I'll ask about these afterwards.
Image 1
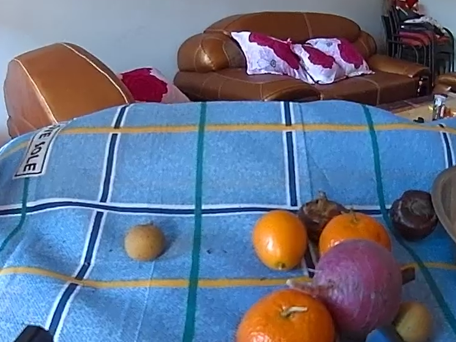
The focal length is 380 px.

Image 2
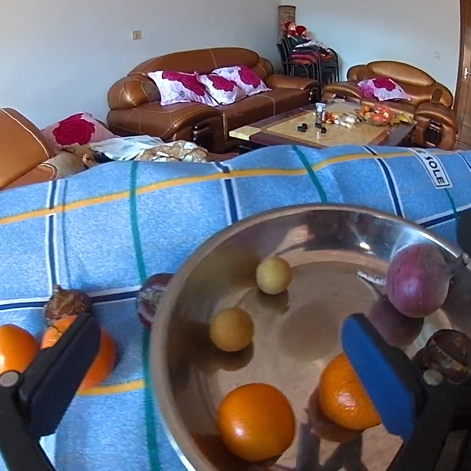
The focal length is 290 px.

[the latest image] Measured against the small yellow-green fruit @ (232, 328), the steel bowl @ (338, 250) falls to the right in the image.
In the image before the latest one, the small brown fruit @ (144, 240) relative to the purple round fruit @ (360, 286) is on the left.
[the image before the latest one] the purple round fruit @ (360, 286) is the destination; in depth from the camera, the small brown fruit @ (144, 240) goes closer
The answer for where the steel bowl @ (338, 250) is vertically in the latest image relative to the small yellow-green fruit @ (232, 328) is up.
